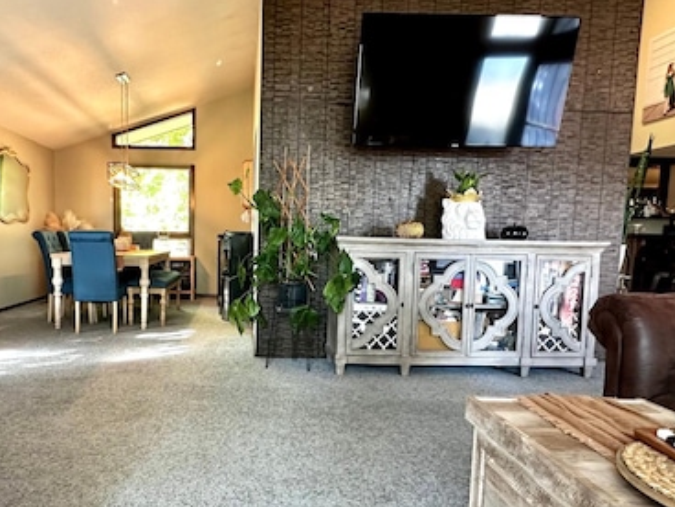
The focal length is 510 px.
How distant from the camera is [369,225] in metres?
4.03

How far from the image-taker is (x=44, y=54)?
14.0 feet

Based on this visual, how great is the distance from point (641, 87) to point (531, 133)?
13.0 ft

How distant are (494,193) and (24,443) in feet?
11.7

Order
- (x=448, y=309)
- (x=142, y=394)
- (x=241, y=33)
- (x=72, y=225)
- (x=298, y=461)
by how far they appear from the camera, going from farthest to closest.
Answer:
(x=72, y=225), (x=241, y=33), (x=448, y=309), (x=142, y=394), (x=298, y=461)

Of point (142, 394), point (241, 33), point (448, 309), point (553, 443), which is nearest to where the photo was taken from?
point (553, 443)

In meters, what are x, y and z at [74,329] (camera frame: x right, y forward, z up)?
(-2.61, 4.63, -0.75)

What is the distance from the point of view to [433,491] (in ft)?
6.58

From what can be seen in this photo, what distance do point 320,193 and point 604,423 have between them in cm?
285

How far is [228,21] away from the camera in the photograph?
5.06 metres

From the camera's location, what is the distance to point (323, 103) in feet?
12.9

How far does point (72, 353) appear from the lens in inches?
148

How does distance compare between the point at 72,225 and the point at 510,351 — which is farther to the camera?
the point at 72,225

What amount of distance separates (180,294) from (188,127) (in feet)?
8.22

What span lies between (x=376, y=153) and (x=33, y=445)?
301cm

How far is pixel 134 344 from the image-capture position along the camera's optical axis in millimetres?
4182

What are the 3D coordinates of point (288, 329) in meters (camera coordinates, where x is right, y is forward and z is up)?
(-0.41, 3.98, -0.61)

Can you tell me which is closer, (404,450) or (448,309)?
(404,450)

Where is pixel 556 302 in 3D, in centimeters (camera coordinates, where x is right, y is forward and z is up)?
(148, 384, -36)

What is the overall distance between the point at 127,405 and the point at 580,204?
3.62 m

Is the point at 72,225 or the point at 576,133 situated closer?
the point at 576,133

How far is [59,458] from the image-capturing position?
2.00 metres

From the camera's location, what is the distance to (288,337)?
398 cm
